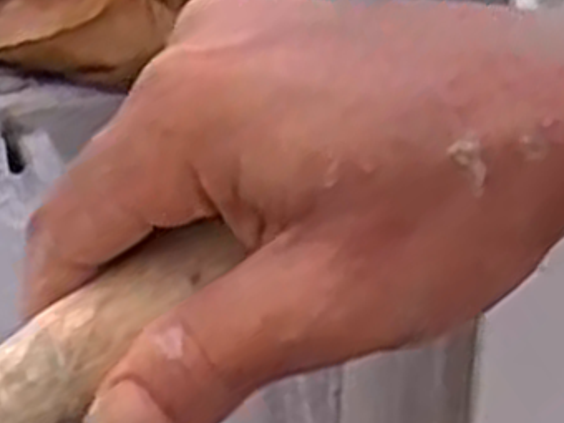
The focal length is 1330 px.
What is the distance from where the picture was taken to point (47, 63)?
410 millimetres

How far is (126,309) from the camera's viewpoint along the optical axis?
268mm

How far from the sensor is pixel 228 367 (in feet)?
0.817

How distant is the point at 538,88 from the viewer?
0.235 metres

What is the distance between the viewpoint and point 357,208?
23.3cm

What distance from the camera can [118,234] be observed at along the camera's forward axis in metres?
0.262

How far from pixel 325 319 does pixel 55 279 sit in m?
0.063

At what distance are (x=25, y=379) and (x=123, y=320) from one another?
0.83 inches

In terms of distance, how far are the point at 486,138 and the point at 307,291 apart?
42 millimetres

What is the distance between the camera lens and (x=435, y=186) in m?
0.232

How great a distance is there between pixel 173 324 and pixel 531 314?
0.362 m

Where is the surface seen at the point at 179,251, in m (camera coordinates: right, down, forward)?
(-0.020, 0.008, 0.272)

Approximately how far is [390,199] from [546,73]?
0.037 metres

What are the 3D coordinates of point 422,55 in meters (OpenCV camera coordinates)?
(0.025, -0.028, 0.239)

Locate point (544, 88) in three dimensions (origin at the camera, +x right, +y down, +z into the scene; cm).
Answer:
(4.7, -2.2, 23.4)

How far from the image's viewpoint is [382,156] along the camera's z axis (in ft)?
0.758

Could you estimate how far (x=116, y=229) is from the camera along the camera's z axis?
261 mm

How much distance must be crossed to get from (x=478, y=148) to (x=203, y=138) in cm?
5.0
